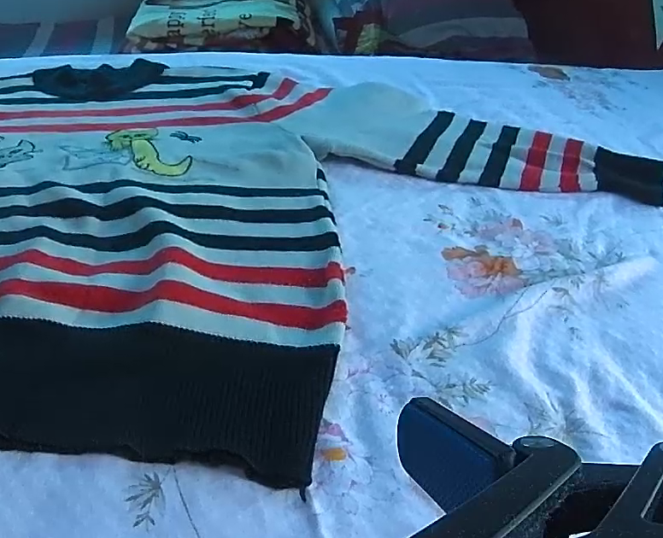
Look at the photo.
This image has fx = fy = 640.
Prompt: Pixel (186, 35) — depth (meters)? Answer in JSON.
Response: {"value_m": 1.474}

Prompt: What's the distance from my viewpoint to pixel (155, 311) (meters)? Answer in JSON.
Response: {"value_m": 0.353}

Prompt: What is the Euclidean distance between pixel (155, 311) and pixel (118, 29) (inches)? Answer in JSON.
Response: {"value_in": 68.0}

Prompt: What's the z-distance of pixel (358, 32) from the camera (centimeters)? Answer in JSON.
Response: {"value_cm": 160.8}

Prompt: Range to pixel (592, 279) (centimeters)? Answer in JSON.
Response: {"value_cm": 43.9}

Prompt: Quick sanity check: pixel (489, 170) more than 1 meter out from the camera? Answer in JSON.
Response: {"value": false}

